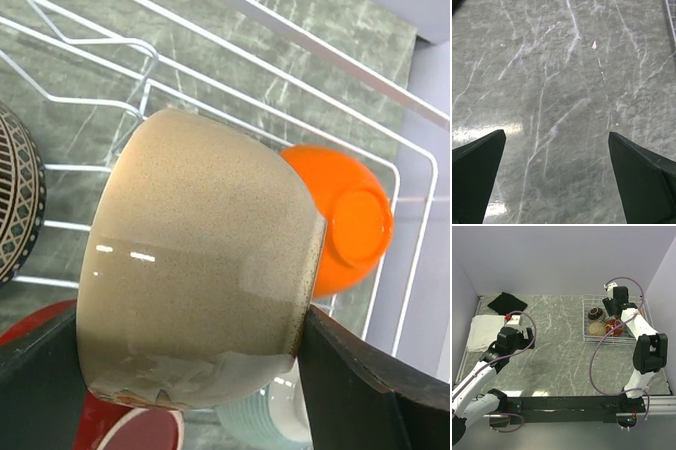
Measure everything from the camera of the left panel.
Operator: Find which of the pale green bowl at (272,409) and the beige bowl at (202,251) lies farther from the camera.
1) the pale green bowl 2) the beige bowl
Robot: 1
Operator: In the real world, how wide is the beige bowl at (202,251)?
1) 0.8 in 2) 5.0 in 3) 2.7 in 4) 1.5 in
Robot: 3
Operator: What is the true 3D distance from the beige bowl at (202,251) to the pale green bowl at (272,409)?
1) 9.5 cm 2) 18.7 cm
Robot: 2
